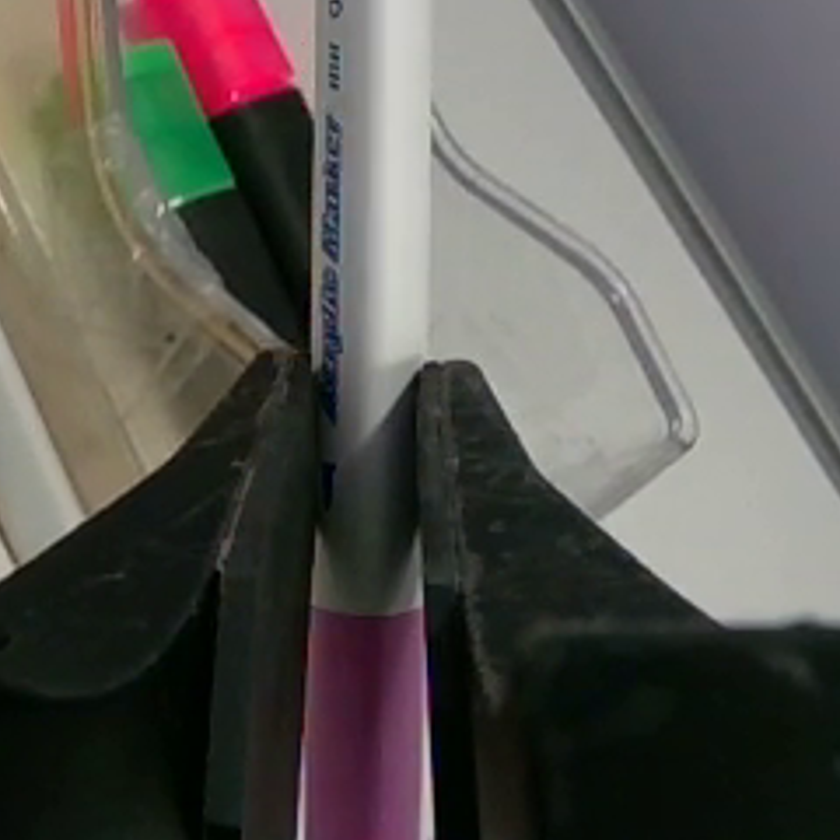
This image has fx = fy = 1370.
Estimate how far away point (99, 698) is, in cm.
5.5
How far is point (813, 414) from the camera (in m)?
0.43
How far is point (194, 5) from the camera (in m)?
0.28
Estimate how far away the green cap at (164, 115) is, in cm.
26.4
